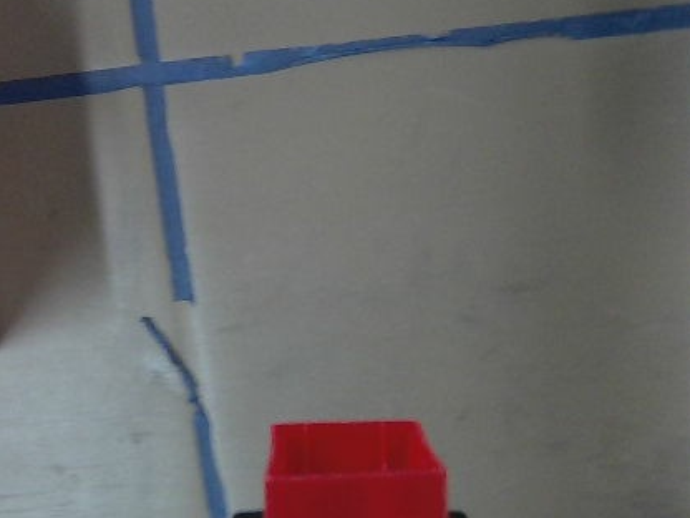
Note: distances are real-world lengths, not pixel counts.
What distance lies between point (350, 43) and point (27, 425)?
0.794ft

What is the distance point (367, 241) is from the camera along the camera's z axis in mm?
355

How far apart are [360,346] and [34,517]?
0.632 feet

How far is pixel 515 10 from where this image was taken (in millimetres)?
334

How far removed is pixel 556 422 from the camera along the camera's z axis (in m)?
0.373

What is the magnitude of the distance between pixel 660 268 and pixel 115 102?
0.256 meters

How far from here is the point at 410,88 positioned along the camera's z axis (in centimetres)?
34.1

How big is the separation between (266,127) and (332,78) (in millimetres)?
36

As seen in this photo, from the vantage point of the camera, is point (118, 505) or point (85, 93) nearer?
point (85, 93)

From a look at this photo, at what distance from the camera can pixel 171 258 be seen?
1.170 feet

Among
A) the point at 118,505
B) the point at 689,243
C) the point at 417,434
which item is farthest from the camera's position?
the point at 118,505

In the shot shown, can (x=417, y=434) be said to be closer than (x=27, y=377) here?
Yes

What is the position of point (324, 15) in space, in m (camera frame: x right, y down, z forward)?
(-0.009, -0.104, 0.334)

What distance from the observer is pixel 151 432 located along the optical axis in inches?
14.79

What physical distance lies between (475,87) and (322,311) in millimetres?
121

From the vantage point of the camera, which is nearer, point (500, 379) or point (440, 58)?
point (440, 58)

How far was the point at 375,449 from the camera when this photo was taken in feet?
0.505

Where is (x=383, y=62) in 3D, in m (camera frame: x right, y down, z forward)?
(0.017, -0.085, 0.338)

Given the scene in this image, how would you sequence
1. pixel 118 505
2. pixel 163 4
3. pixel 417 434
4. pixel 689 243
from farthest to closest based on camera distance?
pixel 118 505
pixel 689 243
pixel 163 4
pixel 417 434

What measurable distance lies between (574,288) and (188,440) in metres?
0.198

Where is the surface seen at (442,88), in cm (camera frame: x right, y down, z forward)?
(4.2, -7.4, 34.1)

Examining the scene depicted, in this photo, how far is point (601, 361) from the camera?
36.6 cm

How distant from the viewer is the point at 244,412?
0.373 meters
